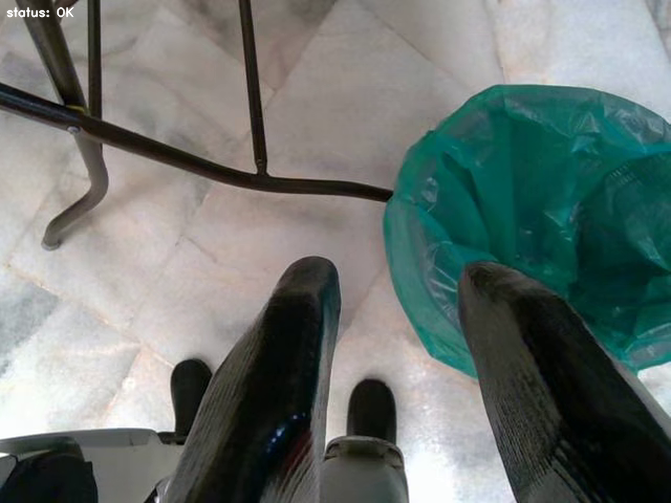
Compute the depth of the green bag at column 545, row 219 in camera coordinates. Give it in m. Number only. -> 0.53
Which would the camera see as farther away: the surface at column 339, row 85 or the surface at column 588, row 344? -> surface at column 339, row 85
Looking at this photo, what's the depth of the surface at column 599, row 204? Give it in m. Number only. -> 0.47
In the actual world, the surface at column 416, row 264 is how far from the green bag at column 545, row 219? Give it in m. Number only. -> 0.23
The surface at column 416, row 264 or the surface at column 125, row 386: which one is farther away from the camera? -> surface at column 125, row 386
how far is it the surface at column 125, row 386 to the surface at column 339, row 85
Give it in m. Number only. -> 0.61
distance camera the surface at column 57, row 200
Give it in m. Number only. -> 0.76
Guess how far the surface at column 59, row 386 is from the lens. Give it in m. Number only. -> 0.69
